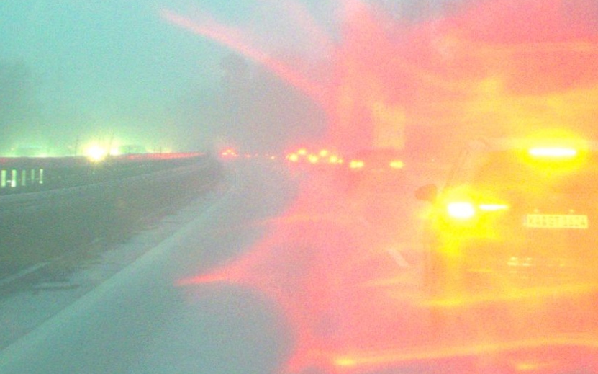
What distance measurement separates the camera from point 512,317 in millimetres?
17917

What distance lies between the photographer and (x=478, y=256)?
18.0 meters

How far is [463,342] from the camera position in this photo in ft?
59.0

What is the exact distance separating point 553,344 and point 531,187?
115 cm

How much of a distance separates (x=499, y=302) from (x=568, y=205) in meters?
0.86

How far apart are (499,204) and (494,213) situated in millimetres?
76

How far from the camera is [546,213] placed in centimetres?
1800

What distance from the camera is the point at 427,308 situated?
1798 cm

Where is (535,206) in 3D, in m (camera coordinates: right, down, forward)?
(1.72, 0.14, 17.91)

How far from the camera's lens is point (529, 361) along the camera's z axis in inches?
706

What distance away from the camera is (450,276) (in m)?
17.8

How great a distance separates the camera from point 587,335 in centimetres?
1771

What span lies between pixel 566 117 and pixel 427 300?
1661 mm

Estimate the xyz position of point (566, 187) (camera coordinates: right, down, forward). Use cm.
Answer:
(195, 1, 1795)

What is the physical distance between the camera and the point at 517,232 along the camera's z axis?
18.0 m

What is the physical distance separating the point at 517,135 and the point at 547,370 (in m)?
1.72

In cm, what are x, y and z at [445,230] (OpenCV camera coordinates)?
(107, 31, 1799)

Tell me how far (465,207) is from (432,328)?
91 centimetres
